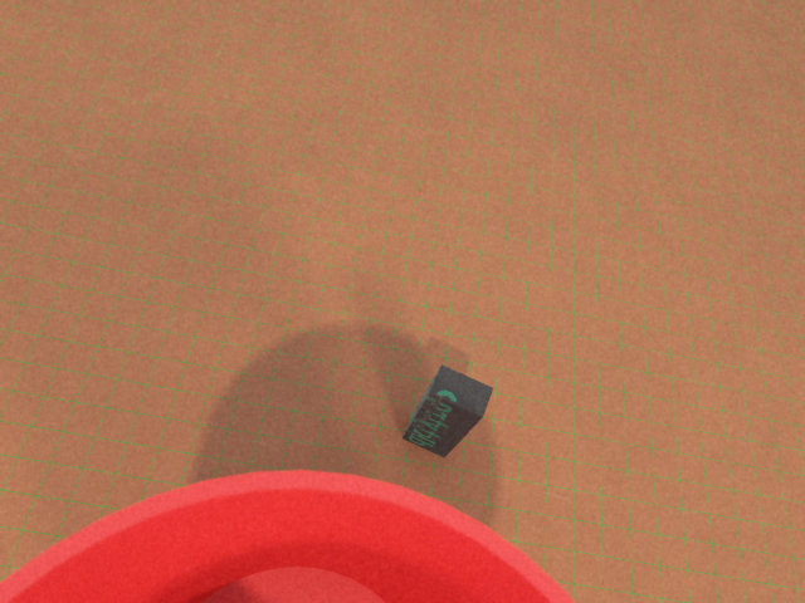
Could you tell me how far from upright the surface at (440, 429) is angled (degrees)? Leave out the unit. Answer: 0
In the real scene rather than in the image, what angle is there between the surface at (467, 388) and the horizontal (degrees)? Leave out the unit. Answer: 0
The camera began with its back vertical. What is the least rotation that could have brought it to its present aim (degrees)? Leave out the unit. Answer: 61
